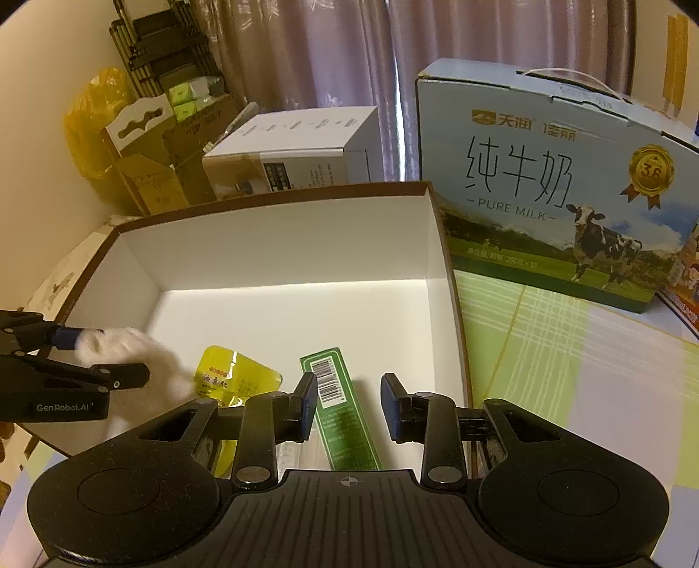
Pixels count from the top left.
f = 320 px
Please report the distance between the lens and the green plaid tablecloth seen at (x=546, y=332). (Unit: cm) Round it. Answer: 25
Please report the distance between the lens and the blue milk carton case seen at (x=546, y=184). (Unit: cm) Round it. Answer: 20
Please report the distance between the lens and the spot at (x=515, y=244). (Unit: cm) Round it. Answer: 26
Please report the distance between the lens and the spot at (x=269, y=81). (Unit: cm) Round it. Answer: 114
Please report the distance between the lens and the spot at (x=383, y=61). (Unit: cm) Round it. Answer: 89
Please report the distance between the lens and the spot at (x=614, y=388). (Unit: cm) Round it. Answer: 20
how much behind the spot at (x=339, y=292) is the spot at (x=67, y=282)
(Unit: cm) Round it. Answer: 59
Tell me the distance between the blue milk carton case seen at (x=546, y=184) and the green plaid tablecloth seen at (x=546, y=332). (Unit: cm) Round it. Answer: 13
